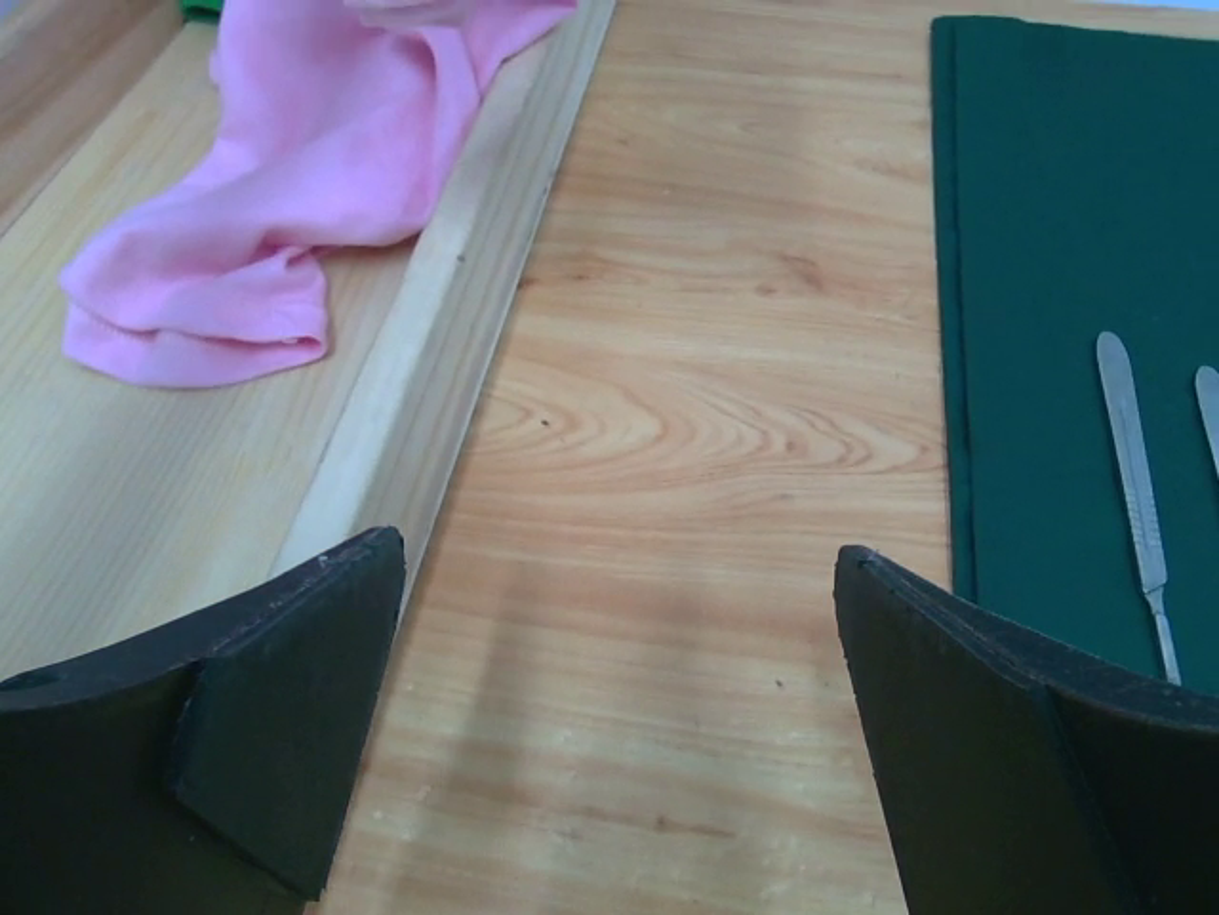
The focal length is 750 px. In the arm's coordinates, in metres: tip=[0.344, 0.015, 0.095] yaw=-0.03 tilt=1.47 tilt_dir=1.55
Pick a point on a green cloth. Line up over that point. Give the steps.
Green cloth: pixel (1077, 134)
Spot straight below the gripper: (623, 687)
Offset right in the picture ≈ 0.204 m
Offset up in the picture ≈ 0.255 m
Picture right, in the arm's axes = (cos(yaw), sin(yaw)) = (cos(-0.03), sin(-0.03)) = (1.000, -0.030)
Picture up, in the arm's axes = (-sin(yaw), cos(yaw)) = (0.030, 1.000)
Move = offset right × picture right + offset up × picture up = 0.204 × (1.000, -0.030) + 0.255 × (0.030, 1.000) = (0.212, 0.249) m
Target = tip + move = (0.344, 0.015) + (0.212, 0.249) = (0.556, 0.264) m
Distance to move = √(0.212² + 0.249²) = 0.327 m
Already lined up (within 0.02 m)? 0.327 ≥ 0.02, so no
